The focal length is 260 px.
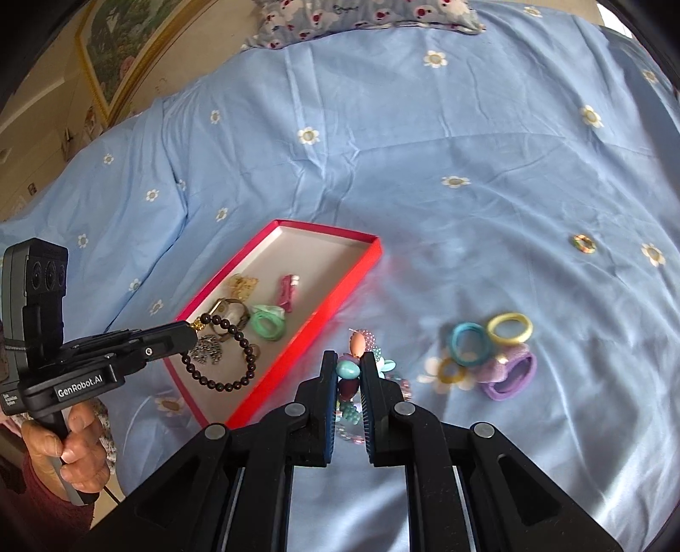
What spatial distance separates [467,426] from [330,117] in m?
0.577

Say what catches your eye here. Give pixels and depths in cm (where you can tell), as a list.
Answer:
- blue hair tie (470, 342)
- lilac fabric scrunchie (512, 370): 16.1 cm
- small multicoloured ring (583, 243)
- yellow hair tie (509, 328)
- multicoloured bracelet (349, 371)
- bed (425, 192): 36.9 cm

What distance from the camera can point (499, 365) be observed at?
16.2 centimetres

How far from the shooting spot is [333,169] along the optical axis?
50.2 centimetres

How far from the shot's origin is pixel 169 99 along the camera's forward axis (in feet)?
2.135

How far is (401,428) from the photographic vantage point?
0.237ft

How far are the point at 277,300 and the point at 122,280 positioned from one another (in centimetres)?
61.4

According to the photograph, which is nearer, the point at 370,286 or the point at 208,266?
the point at 370,286

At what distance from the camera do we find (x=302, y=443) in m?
0.069

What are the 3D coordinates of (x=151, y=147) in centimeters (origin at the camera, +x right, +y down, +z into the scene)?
(-70.4, -52.1, 64.0)

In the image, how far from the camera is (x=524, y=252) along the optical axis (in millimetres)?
228

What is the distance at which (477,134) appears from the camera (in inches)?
14.25

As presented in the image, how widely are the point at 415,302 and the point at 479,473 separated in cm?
20.7

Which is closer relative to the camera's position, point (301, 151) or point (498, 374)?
point (498, 374)

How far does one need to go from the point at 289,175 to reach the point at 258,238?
21.7 centimetres

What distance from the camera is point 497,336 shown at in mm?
183

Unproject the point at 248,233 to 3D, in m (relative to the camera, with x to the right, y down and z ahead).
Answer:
(-0.208, -0.124, 0.524)
